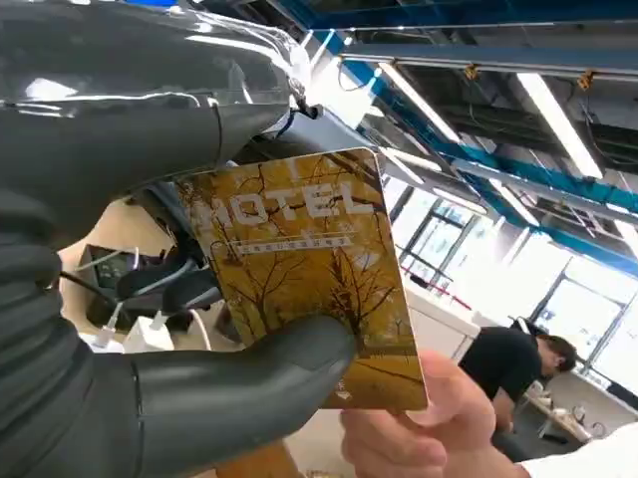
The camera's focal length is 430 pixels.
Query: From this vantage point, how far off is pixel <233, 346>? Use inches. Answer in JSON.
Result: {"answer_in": 27.3}
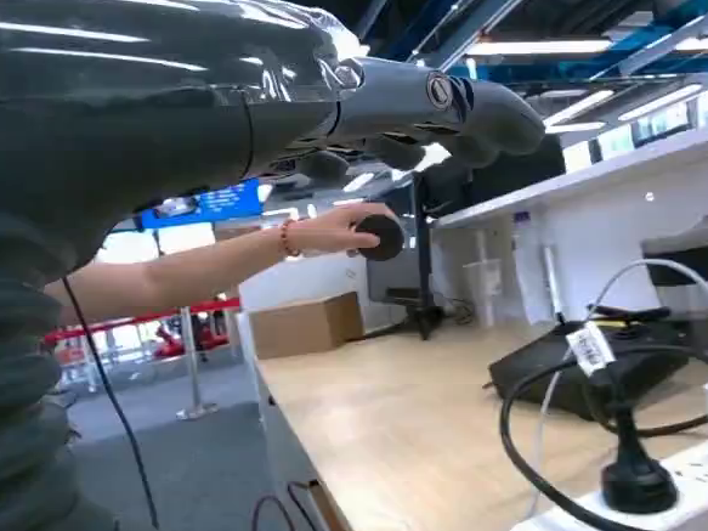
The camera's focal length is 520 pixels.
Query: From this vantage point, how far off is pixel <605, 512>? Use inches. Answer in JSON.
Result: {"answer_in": 9.9}
